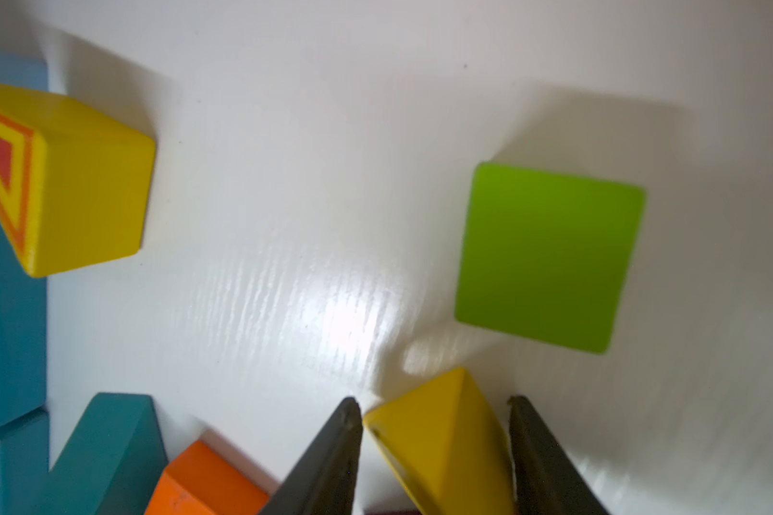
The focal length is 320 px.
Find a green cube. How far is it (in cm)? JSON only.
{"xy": [552, 226], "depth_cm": 6.5}
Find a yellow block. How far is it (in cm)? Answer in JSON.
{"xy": [62, 164], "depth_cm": 8.5}
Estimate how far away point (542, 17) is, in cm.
8.2
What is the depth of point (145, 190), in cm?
10.5
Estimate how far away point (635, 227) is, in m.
0.061
